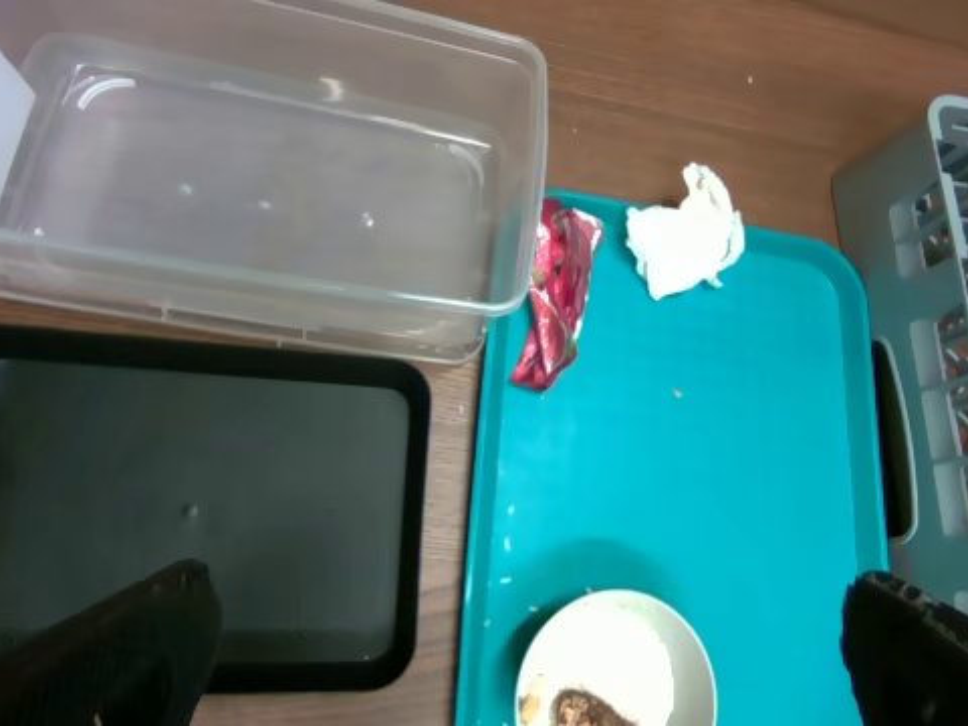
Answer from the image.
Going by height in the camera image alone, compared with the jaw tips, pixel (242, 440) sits higher.
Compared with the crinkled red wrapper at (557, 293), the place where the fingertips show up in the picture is lower.
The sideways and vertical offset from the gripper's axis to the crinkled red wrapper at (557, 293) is 1.6cm right and 8.5cm down.
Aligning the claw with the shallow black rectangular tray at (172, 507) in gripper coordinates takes 21.1cm left and 17.0cm down.
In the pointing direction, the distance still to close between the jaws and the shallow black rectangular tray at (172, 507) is 23.3cm.
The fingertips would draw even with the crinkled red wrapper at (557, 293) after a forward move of 36.4cm.
